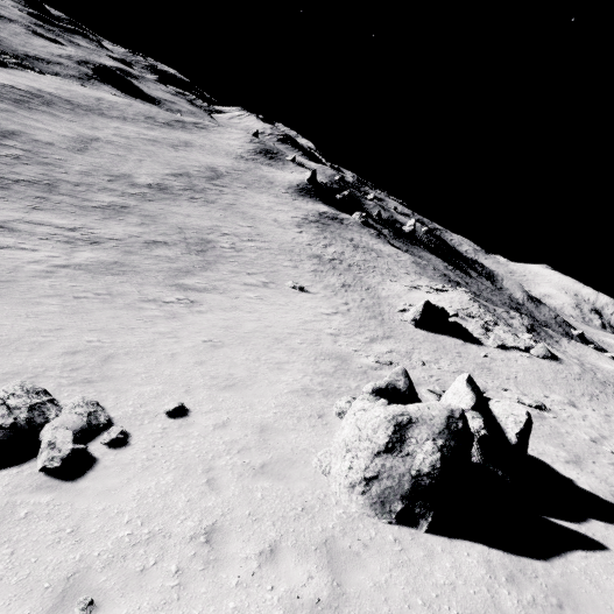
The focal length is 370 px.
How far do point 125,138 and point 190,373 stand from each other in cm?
6869

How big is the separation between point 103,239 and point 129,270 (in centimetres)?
640

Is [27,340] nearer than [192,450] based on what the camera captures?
No

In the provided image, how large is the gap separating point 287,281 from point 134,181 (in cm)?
2564

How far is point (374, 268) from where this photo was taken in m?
46.0

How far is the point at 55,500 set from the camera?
21.1ft

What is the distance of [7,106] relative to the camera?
52.1 m

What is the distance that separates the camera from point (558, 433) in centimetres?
1579

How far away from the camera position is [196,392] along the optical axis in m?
11.6

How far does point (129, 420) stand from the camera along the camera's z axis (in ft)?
30.7

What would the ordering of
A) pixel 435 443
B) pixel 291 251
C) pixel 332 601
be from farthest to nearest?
1. pixel 291 251
2. pixel 435 443
3. pixel 332 601

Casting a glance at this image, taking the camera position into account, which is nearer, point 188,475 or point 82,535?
point 82,535

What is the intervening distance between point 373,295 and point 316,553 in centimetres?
3070

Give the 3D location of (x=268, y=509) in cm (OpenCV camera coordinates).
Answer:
(-79, 414, 734)

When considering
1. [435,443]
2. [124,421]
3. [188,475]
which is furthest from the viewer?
[124,421]

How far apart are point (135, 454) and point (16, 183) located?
106ft

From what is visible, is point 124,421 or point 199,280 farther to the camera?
point 199,280

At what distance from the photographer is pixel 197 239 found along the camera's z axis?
3620cm

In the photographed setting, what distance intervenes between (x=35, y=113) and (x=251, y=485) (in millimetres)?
69898

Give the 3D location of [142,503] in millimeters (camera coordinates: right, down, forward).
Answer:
(-3122, 3746, 6791)

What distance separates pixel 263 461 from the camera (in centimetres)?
883

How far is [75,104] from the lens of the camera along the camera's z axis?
2988 inches

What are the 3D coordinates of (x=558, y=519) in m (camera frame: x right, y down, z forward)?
(6.42, 5.43, 9.37)
